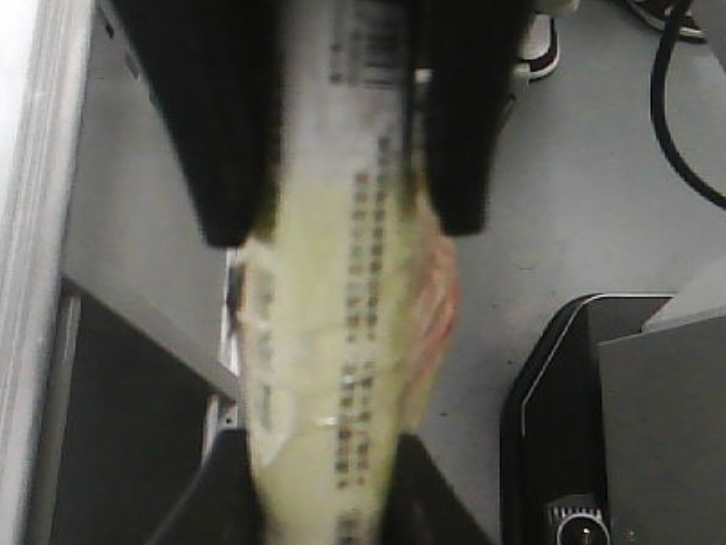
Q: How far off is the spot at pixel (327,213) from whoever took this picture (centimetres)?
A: Around 8.9 centimetres
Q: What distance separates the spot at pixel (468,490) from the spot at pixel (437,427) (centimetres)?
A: Around 8.0 centimetres
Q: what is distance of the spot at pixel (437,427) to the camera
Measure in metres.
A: Around 1.081 metres
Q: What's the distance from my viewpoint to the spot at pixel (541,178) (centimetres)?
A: Around 117.8 centimetres
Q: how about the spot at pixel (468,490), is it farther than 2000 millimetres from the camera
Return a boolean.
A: False
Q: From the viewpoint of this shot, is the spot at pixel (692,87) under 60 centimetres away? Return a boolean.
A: False
